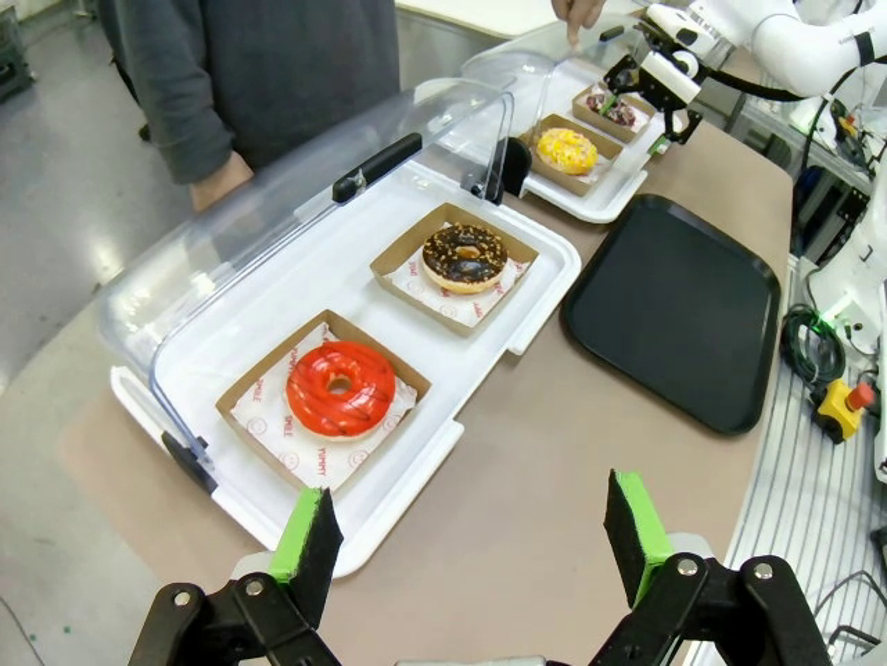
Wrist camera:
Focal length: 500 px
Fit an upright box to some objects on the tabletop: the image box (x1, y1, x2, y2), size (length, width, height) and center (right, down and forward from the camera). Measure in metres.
white display case: [100, 79, 581, 576], [0.463, 0.288, 0.212], [-0.063, -0.069, 0.430] m

